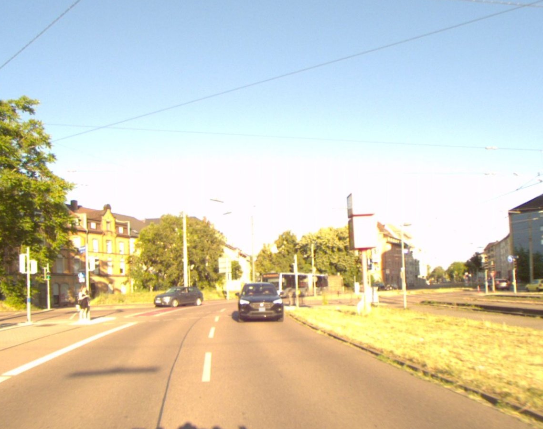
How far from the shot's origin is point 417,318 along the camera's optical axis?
734 inches

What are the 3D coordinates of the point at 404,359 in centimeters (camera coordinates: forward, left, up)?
(848, -259, -289)

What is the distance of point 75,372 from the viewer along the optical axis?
7793 mm

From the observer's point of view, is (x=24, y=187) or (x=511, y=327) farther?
(x=24, y=187)

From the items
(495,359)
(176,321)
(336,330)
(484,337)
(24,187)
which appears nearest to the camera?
(495,359)

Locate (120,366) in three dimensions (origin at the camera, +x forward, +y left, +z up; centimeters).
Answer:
(840, 318, -314)

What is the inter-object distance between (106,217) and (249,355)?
2517 inches

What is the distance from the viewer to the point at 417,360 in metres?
8.56

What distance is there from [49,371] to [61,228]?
27775 millimetres

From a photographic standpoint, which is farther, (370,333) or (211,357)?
(370,333)

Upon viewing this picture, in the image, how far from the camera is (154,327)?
16.6m

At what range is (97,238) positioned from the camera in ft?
216

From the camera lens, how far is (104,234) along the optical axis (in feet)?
220

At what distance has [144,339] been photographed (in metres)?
12.8

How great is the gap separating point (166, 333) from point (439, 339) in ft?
27.9

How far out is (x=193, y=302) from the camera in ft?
108

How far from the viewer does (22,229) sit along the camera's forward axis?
31736 mm

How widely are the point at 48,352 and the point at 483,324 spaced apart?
14958 mm

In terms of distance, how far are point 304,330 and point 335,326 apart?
1.27 metres

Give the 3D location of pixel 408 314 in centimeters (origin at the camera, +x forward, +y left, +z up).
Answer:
(2070, -633, -479)

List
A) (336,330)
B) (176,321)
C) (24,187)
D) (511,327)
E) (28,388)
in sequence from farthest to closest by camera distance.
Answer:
(24,187) → (176,321) → (511,327) → (336,330) → (28,388)

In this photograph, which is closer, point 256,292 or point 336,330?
point 336,330

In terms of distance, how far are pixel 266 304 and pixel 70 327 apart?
7927 millimetres
